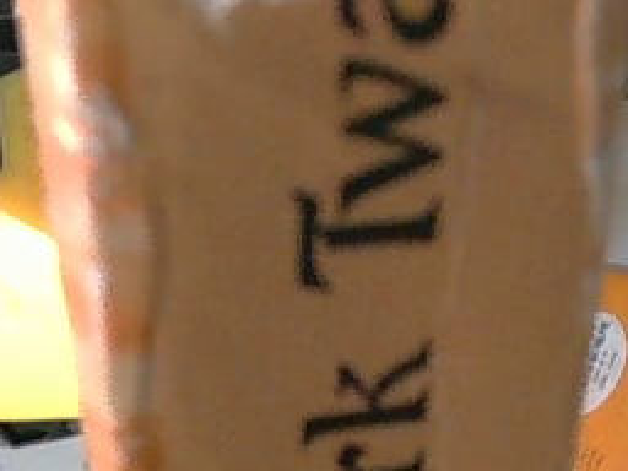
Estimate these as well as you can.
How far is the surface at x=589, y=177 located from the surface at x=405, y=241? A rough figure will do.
1cm.
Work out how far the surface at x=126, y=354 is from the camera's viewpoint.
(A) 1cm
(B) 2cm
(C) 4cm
C
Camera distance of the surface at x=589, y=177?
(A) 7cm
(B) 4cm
B
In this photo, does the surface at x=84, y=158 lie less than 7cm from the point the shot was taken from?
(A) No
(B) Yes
B
